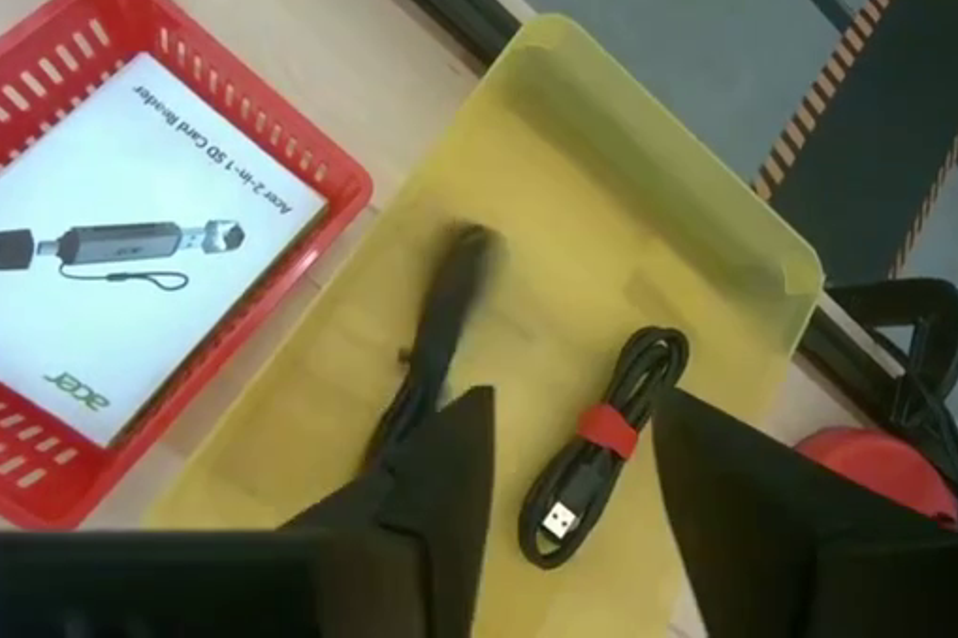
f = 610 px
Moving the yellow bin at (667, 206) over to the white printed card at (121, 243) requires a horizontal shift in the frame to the left.
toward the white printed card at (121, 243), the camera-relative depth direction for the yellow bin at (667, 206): closer
